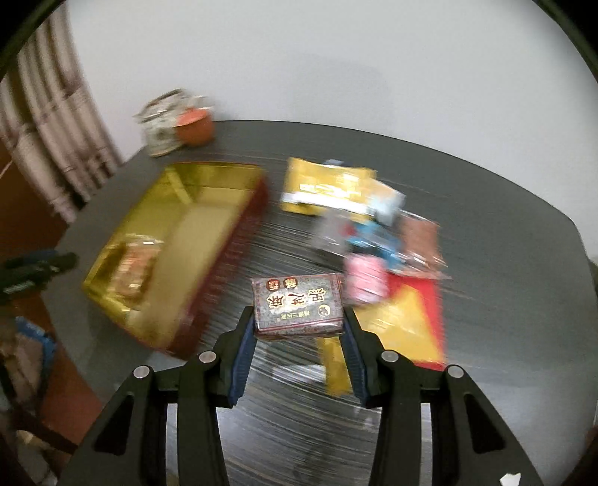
Prompt: How far away from the viewer does the pink pack at pixel (364, 277) sit?
Response: Around 20.0 centimeters

Prompt: What is the distance between the camera and the dark brown packet at pixel (298, 304)?
Response: Around 10.5 centimeters

Prompt: Along the viewing direction, how far away is the yellow pack at pixel (321, 191)?
Response: Around 26.4 centimeters

